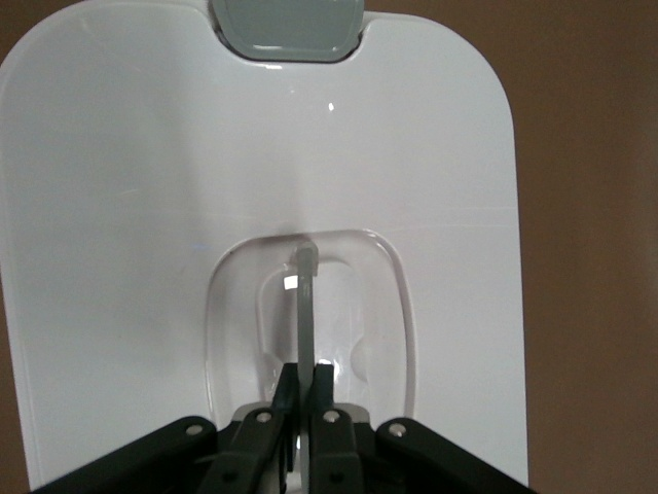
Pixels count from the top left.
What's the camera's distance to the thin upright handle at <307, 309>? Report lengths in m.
Approximately 0.162 meters.

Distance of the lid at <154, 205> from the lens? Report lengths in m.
Approximately 0.160 meters.

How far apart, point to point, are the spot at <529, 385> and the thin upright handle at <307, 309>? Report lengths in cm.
Approximately 34.5 centimeters.

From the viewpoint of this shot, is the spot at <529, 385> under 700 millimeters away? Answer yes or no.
Yes.

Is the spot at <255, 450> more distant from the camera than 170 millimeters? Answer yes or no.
No.

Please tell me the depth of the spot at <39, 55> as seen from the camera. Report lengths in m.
Approximately 0.146 meters.

